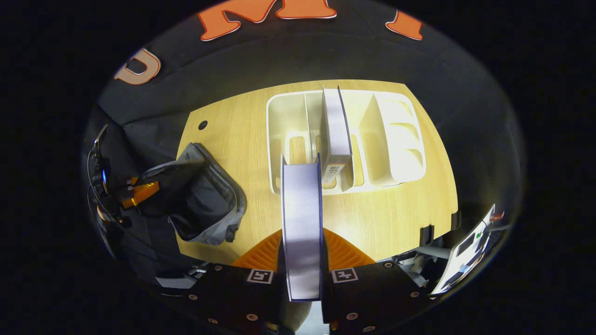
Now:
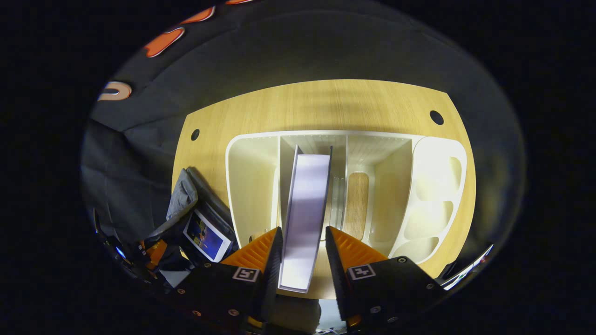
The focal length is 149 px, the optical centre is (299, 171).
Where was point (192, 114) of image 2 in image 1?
[196, 110]
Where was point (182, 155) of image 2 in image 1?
[188, 141]
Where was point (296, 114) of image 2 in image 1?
hidden
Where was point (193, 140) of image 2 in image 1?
[200, 129]
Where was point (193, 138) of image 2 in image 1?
[200, 128]
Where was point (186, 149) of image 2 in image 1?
[193, 136]
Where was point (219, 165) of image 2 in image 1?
[230, 142]
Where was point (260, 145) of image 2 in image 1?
[284, 104]
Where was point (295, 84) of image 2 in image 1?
[292, 84]
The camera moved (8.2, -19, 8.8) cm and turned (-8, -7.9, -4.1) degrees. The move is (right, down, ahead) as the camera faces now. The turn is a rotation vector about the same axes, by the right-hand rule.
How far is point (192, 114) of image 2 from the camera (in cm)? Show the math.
Same point in image 1: (196, 110)
Lens distortion: too large to triangulate
Depth ≈ 52.1 cm
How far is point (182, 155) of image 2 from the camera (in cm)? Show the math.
Same point in image 1: (188, 141)
Lens distortion: too large to triangulate
Depth ≈ 49.6 cm
